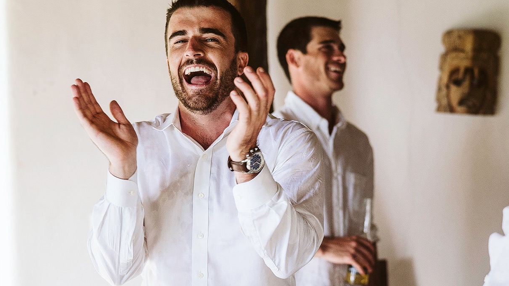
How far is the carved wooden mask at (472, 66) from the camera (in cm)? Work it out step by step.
Opposite edges: (468, 28), (468, 114)
Real size ~ 35.3 cm
Apparent size = 114 - 28 = 86 px
Focal length ~ 540 px
Distance from the camera = focal length * real size / apparent size = 540 * 35.3 / 86 = 221.7 cm
